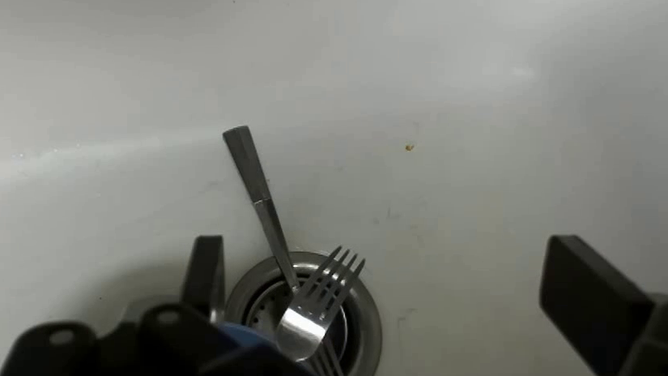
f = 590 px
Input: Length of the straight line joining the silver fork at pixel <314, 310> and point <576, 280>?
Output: around 285mm
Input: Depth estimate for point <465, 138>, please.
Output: around 475mm
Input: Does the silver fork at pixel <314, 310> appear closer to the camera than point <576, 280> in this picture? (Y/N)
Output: N
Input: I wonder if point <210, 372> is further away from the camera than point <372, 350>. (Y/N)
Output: N
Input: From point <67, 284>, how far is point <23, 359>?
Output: around 297mm
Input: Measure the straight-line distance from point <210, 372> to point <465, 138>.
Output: around 407mm
